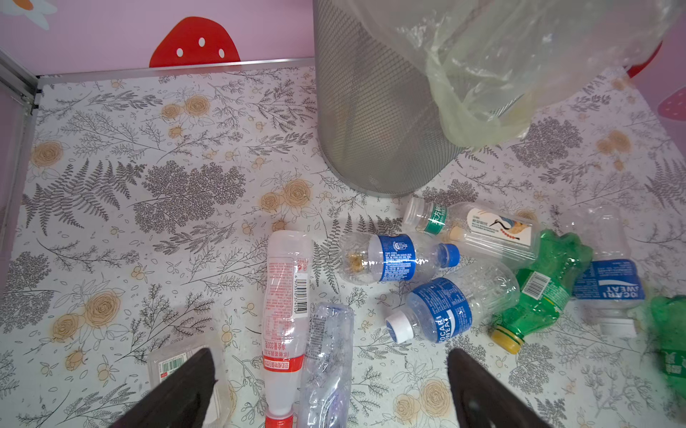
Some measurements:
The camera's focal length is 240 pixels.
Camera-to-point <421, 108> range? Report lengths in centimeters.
20.1

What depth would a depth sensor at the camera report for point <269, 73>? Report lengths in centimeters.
42.9

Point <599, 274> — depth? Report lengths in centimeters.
31.4

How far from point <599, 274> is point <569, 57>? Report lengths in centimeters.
32.7

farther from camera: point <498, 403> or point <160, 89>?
point <160, 89>

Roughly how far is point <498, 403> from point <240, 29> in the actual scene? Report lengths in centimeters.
53.2

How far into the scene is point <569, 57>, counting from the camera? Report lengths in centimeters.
12.6

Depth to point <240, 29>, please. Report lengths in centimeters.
40.6

